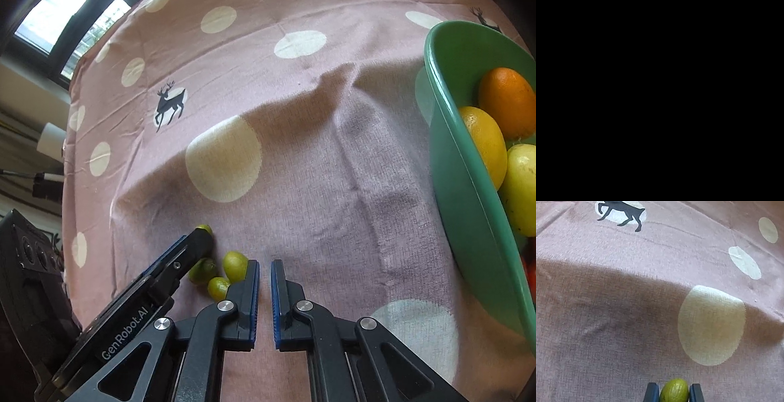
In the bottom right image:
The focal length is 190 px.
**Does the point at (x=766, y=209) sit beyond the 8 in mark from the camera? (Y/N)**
Y

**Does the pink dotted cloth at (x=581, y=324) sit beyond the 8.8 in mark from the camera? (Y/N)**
N

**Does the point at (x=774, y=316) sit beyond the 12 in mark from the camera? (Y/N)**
N

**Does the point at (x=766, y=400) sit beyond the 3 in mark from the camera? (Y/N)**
Y

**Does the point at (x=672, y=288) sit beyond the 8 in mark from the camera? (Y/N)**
N

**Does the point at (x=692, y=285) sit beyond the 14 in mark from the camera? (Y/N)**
N

